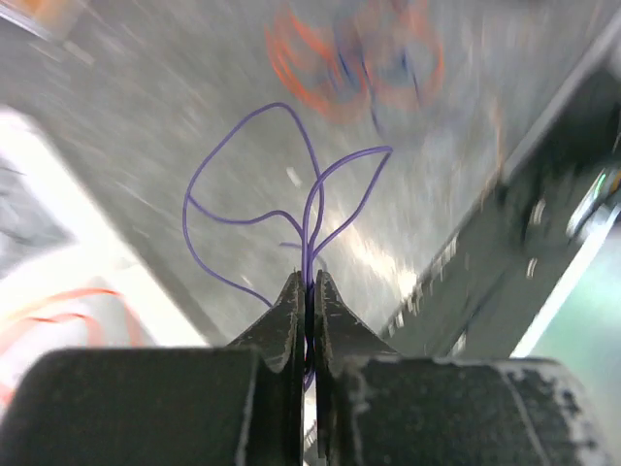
front-most of the surface at x=451, y=49, the surface at x=191, y=362: surface at x=191, y=362
the surface at x=501, y=306 observed depth (centimetres): 36.0
real distance the surface at x=551, y=183 to the surface at x=90, y=70 (centimetres): 43.0
closest to lens, the surface at x=551, y=183 or the surface at x=90, y=70: surface at x=90, y=70
